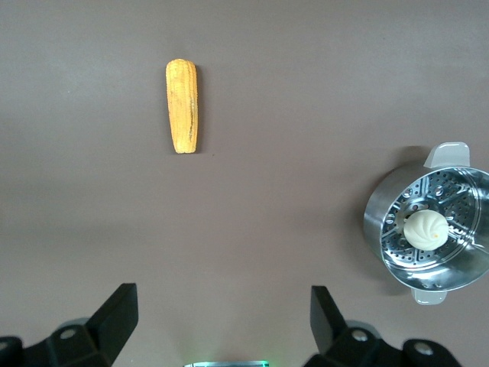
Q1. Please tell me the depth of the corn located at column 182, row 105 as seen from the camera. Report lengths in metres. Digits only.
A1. 0.488

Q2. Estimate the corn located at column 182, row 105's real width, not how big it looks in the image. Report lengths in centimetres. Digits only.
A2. 5.1

